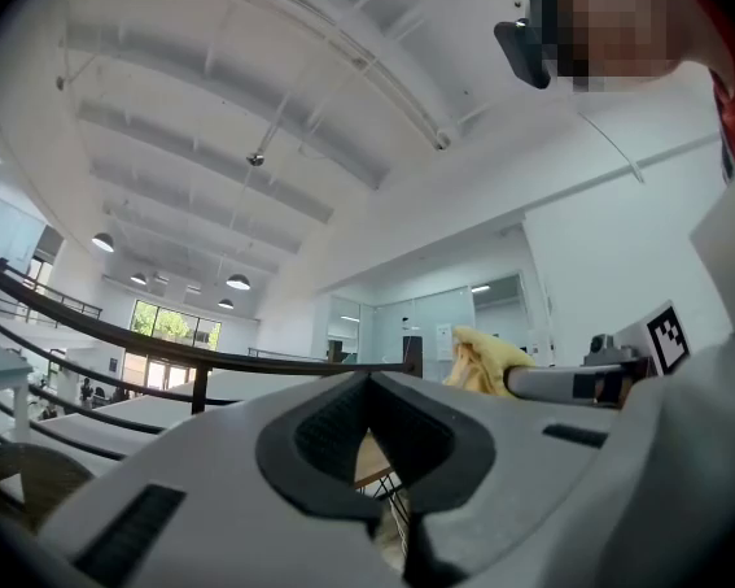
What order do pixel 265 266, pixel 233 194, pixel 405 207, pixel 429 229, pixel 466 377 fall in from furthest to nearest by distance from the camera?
pixel 265 266 → pixel 233 194 → pixel 405 207 → pixel 429 229 → pixel 466 377

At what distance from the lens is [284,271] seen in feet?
17.573

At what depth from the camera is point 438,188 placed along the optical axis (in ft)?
6.786

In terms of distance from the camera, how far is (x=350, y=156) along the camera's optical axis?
2.605 metres

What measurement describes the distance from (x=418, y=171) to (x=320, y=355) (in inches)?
147.08

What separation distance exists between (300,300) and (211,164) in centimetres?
329.9

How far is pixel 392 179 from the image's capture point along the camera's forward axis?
277.5 centimetres

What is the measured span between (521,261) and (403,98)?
10.483 feet

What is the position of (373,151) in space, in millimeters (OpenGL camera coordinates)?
(99, 2133, -2500)

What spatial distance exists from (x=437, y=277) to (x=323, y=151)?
10.714ft

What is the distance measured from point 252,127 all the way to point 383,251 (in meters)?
2.645

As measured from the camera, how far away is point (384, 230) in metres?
2.645

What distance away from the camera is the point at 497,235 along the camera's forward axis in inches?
131.06

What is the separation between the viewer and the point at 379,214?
283.1cm

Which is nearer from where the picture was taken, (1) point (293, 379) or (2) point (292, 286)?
(1) point (293, 379)

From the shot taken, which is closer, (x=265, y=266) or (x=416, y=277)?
(x=416, y=277)

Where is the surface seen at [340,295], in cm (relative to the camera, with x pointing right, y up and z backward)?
(-65.8, -3.4, -470.1)

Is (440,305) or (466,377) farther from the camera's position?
(440,305)

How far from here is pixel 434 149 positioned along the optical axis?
214.1 centimetres

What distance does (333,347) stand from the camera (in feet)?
9.641

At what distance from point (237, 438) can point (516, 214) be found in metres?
2.096

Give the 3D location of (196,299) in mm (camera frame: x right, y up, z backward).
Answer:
(-5557, -267, -5201)

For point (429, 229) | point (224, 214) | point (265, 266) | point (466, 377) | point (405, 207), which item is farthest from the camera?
point (265, 266)
